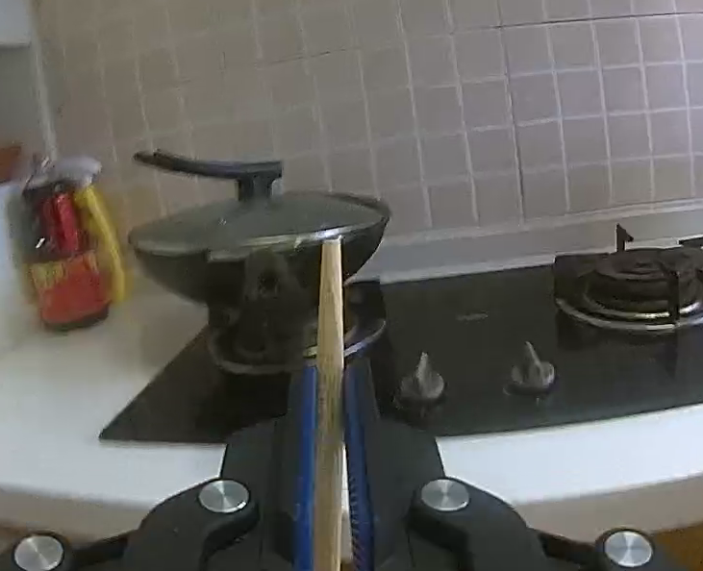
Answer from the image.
Measure the straight-line distance from the point at (x=566, y=312) to the point at (x=338, y=167). Report lengths in metres. Answer: 0.445
Compare the depth of the point at (x=338, y=167) and the point at (x=112, y=430). Which is farther? Answer: point at (x=338, y=167)
What's the depth to the point at (x=412, y=289) (metres)? Answer: 0.819
From this vantage point, how far off is the point at (x=320, y=71) (metres)? Answer: 0.882
Work out how far the point at (x=367, y=79) is from the camera's viewpoint. Report lengths in metres. Answer: 0.876
If I'm looking through this camera, how far away is the point at (x=667, y=225) (metres)? Answer: 0.851
Please report the distance between the lens and the point at (x=566, y=312). Report lengths in metres. Answer: 0.646
How far apart are the point at (x=412, y=289) and the point at (x=320, y=71) in real space, point to point (metres)? Answer: 0.369
